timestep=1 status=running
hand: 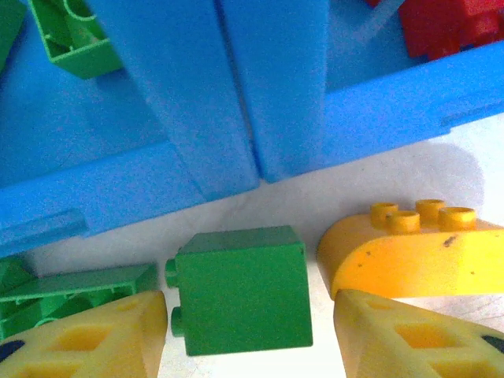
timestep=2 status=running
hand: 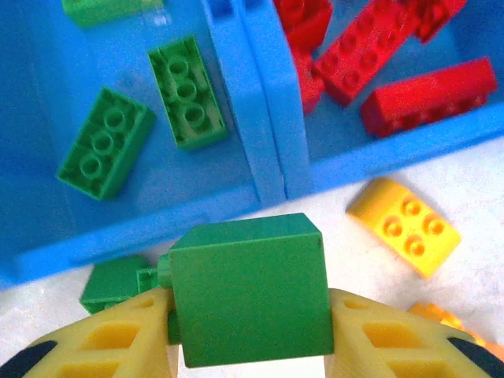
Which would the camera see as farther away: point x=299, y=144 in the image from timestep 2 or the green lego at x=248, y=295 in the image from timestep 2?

point x=299, y=144 in the image from timestep 2

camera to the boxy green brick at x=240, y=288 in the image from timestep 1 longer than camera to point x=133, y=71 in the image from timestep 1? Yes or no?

yes

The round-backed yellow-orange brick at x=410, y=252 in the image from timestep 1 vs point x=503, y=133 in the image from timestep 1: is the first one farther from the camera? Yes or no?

no

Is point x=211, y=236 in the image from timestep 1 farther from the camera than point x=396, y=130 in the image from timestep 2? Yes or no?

no

